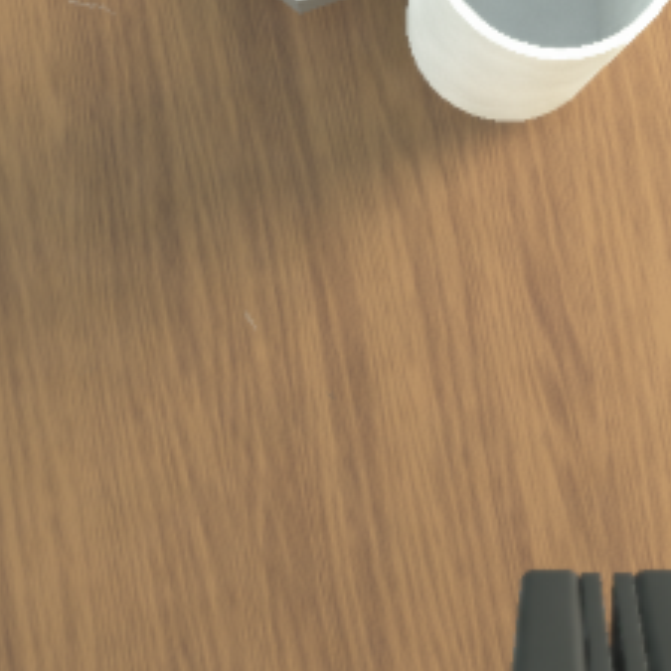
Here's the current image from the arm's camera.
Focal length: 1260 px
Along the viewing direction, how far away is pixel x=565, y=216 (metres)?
0.456 m
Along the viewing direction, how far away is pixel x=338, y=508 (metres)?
0.458 m
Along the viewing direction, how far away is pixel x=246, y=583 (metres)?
0.458 m
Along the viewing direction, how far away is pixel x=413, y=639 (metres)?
0.458 m
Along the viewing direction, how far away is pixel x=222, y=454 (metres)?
0.458 m
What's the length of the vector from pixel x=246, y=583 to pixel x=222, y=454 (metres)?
0.044 m
